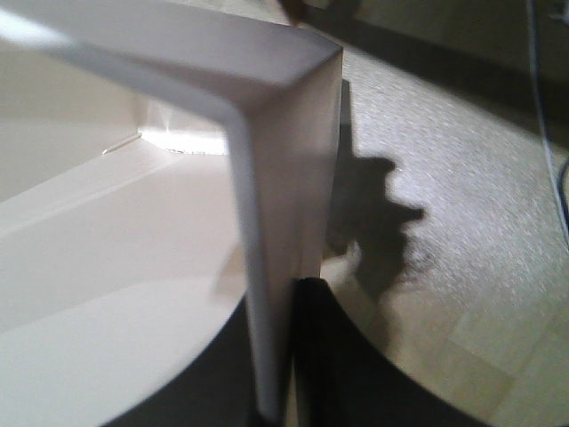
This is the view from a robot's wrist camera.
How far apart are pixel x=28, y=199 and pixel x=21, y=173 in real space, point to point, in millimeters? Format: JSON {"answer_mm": 28}
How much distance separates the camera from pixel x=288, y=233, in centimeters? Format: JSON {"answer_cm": 11.9}
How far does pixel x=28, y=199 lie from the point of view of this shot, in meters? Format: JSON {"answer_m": 0.410}
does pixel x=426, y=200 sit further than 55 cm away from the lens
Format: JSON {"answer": true}
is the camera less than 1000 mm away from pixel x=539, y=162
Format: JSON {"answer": true}
